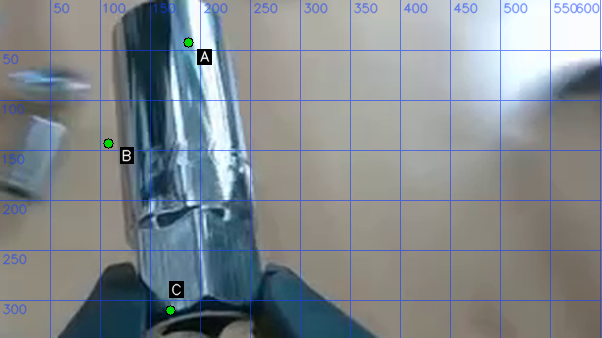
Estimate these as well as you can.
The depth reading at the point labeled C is 9.3 centimeters.
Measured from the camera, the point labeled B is 22.8 centimeters away.
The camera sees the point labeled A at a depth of 11.4 centimeters.
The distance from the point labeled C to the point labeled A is 4.7 centimeters.
